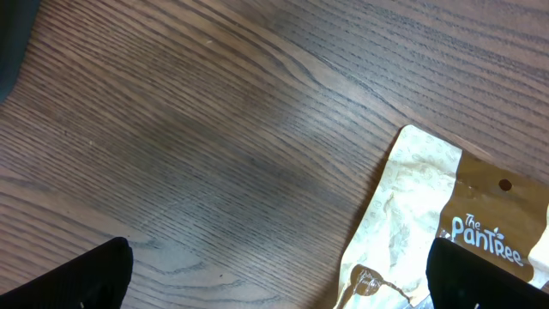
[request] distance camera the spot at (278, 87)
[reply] ~7.0 inches
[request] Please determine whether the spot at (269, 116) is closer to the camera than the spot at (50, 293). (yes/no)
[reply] no
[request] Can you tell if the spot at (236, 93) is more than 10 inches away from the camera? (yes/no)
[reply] no
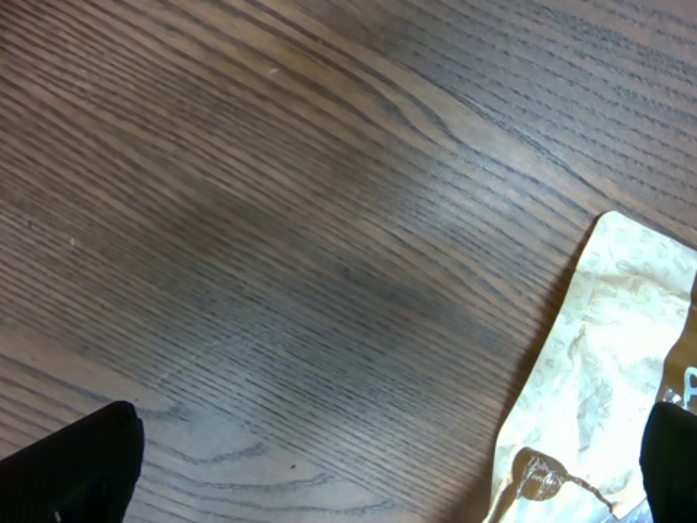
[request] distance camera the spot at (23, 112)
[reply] ~7.3 inches
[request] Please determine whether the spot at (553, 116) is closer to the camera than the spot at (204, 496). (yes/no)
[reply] yes
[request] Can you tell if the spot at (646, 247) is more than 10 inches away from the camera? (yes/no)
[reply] no
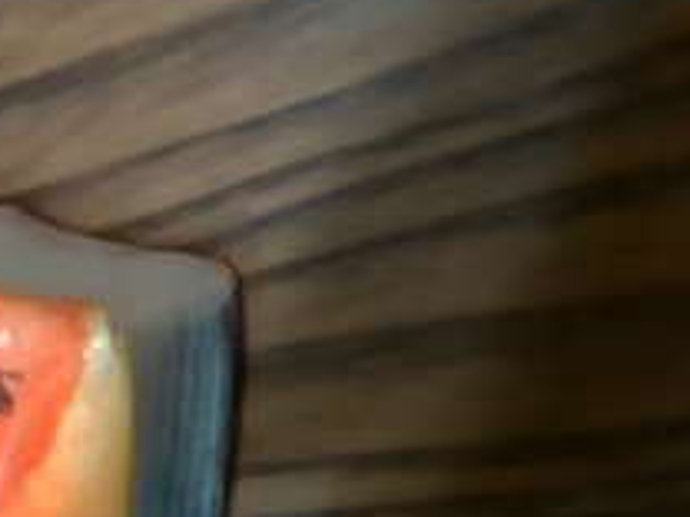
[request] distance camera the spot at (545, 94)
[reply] ~3.4 inches
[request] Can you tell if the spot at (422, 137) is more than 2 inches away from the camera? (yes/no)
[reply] yes
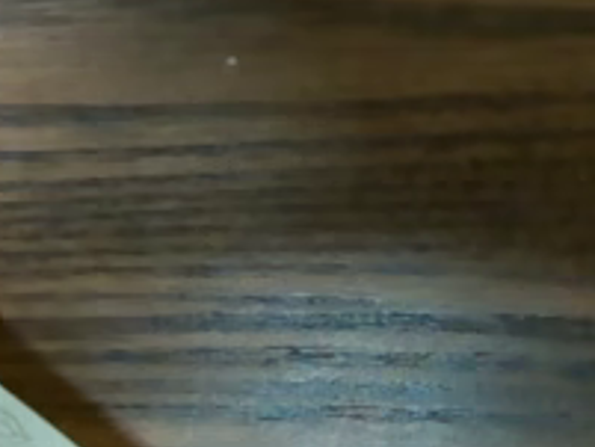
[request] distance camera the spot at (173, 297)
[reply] ~3.9 inches
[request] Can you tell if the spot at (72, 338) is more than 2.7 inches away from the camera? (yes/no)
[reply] yes
